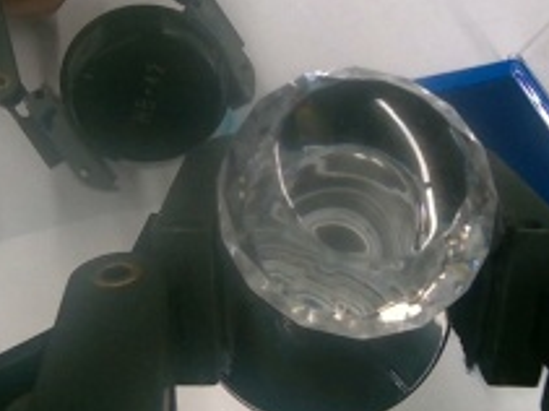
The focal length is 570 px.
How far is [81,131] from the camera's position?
17.4cm

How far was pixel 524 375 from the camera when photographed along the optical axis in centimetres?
8.3

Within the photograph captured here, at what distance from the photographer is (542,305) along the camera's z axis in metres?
0.079

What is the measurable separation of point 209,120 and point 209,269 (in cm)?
11.0

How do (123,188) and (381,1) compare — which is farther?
(381,1)

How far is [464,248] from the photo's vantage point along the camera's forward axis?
0.264 feet

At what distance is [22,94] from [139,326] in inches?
5.25

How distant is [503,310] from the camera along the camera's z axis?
0.263 ft

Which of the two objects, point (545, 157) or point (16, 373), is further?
point (545, 157)

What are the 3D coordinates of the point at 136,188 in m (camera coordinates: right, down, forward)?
(-0.059, -0.007, 0.244)

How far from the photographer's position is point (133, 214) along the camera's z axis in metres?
0.238

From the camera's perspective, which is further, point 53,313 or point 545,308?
point 53,313

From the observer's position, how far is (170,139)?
181 mm

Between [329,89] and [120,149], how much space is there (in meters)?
0.103

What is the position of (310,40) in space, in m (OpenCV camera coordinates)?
(0.020, -0.088, 0.294)

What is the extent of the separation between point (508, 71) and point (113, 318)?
10.27 inches

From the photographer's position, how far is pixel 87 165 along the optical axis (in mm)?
179

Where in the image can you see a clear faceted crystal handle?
[355,198]
